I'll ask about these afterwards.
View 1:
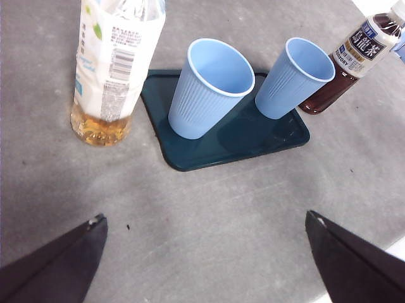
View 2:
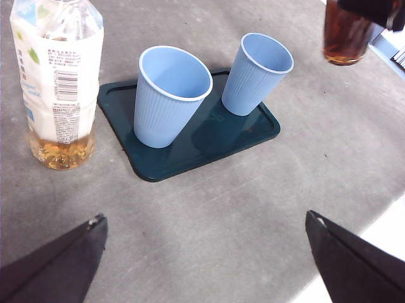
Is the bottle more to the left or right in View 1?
right
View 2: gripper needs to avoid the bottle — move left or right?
right
